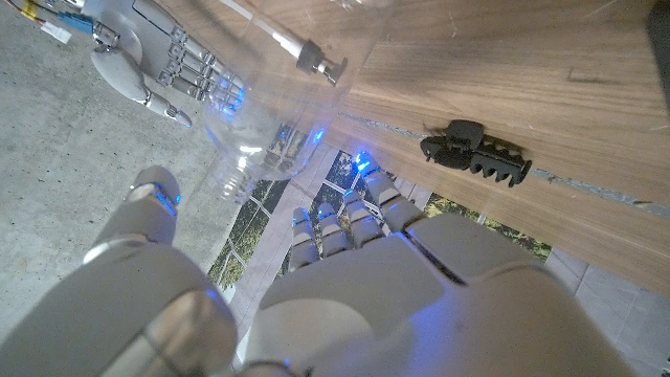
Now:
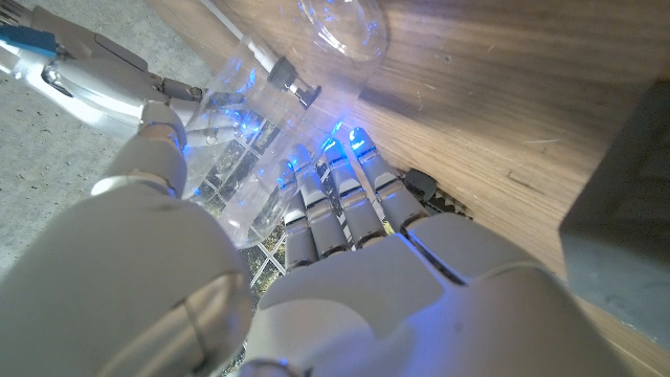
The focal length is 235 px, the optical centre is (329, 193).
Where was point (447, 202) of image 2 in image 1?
[498, 148]
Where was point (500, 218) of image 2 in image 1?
[568, 144]
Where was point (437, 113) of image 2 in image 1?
[473, 30]
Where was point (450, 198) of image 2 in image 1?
[501, 142]
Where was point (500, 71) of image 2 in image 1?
out of view
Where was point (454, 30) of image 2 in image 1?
out of view
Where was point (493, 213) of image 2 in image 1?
[557, 141]
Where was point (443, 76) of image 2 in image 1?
out of view
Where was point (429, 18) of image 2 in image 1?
out of view
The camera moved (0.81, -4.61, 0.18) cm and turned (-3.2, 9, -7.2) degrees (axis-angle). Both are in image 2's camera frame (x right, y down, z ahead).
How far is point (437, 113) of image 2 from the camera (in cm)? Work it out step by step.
Match in image 1: (473, 30)
Lens distortion: small, but non-square pixels can throw off triangulation
Estimated depth ≈ 16.2 cm
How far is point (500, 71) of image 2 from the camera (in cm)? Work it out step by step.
Match in image 1: out of view, so can't triangulate
Estimated depth ≈ 10.9 cm
